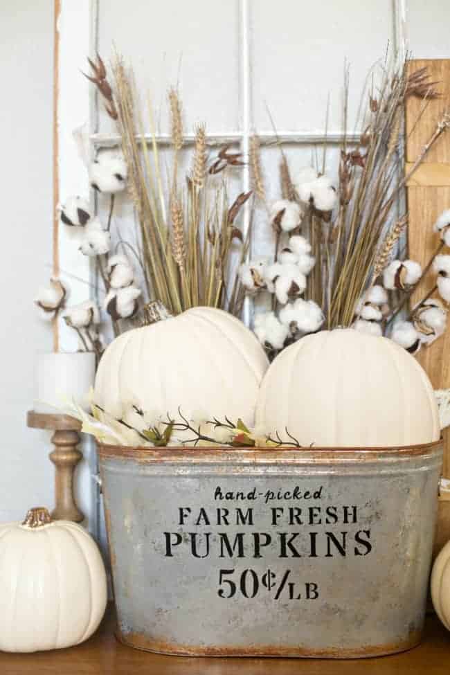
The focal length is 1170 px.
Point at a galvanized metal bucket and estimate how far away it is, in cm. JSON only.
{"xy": [271, 547], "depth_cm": 136.7}
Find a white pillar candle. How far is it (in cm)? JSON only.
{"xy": [63, 380], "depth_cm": 160.1}
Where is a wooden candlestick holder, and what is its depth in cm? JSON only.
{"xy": [61, 460], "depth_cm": 163.8}
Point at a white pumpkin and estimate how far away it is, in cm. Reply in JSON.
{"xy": [347, 394], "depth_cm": 139.7}
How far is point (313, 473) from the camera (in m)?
1.355
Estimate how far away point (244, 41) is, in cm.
171.8
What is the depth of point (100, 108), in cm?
174.7
